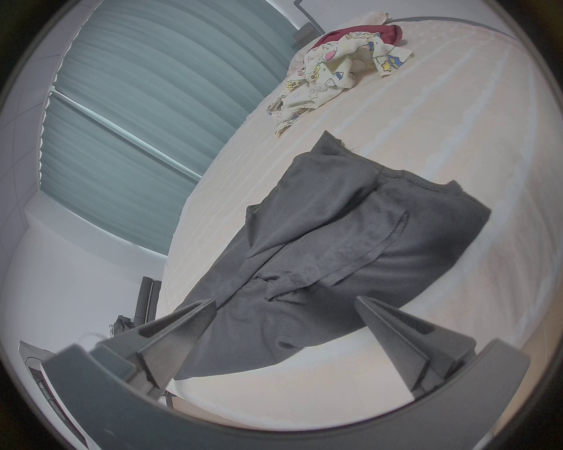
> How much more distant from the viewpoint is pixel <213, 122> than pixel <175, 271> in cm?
approximately 61.4 cm
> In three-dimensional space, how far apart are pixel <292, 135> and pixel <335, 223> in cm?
approximately 26.9 cm
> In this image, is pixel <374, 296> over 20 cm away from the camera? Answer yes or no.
no
